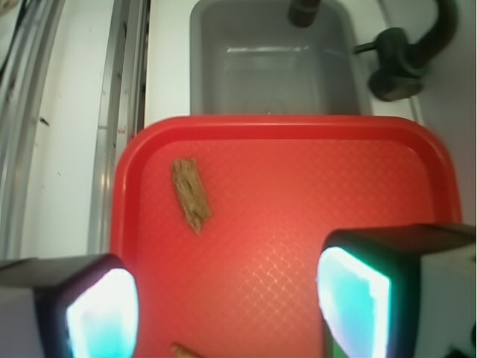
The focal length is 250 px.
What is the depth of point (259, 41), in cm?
27.6
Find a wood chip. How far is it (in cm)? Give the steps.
Pixel: (191, 194)
Edge pixels: (179, 158), (202, 228)
Apparent size = √((202 - 179)² + (228 - 158)²) = 74 px
Physical size ≈ 6.1 cm
Depth = focal length × physical size / apparent size = 250 × 6.1 / 74 = 20.6 cm
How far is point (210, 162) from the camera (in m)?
0.217
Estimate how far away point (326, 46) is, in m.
0.261
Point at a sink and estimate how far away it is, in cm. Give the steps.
Pixel: (276, 67)
Edge pixels: (191, 57), (352, 57)
Apparent size = 352 - 191 = 161 px
Physical size ≈ 16.7 cm
Depth = focal length × physical size / apparent size = 250 × 16.7 / 161 = 25.9 cm
